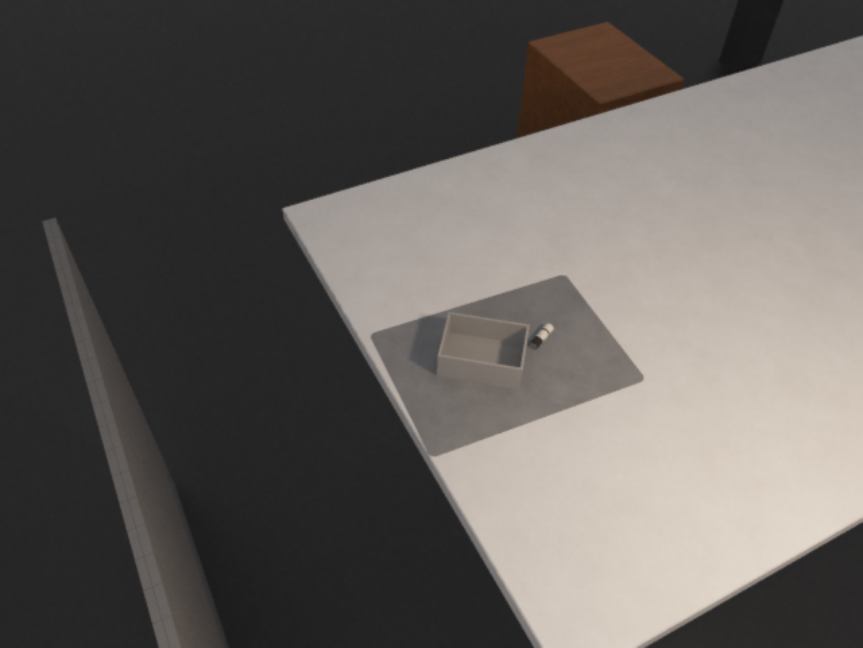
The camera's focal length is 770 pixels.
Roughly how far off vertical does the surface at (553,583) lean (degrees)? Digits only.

90

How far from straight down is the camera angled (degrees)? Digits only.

42

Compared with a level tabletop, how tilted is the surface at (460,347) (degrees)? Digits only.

0

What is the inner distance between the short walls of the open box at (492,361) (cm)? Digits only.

12

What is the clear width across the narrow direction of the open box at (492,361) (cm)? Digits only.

8

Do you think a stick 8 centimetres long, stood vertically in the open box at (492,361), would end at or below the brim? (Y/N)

N

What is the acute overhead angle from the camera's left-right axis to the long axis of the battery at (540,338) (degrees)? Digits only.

54

